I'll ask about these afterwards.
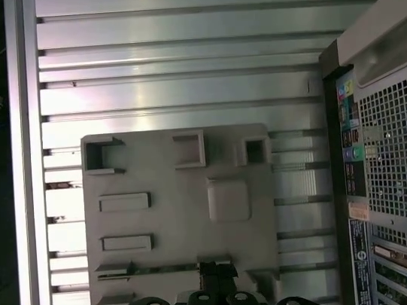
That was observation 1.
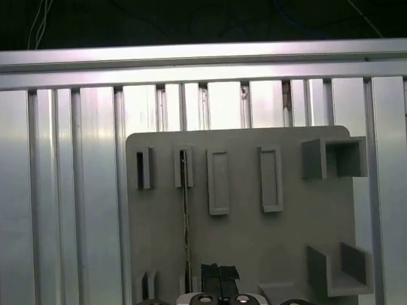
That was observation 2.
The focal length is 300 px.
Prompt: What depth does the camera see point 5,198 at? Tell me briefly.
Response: Estimated at 268 millimetres.

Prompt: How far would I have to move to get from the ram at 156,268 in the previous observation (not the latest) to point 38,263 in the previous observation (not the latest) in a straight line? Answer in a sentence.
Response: The distance is about 137 millimetres.

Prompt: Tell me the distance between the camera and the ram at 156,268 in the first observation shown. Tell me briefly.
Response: 329 millimetres.

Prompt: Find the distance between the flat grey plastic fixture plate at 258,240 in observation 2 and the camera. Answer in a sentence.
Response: I'd say 270 millimetres.

